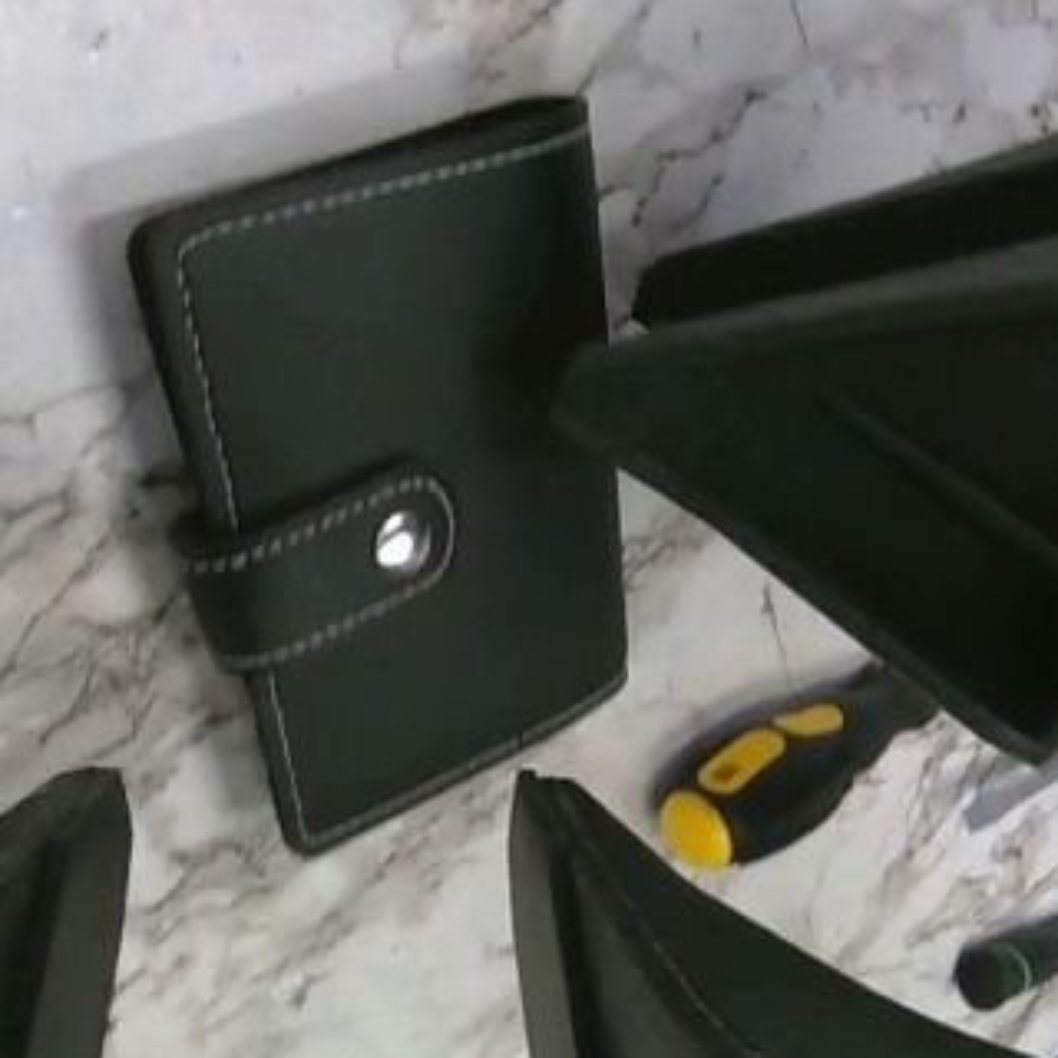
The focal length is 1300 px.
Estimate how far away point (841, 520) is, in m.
0.171
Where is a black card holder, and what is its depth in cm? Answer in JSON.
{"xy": [368, 319], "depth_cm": 18.2}
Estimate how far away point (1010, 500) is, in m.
0.158
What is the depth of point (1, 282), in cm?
16.9
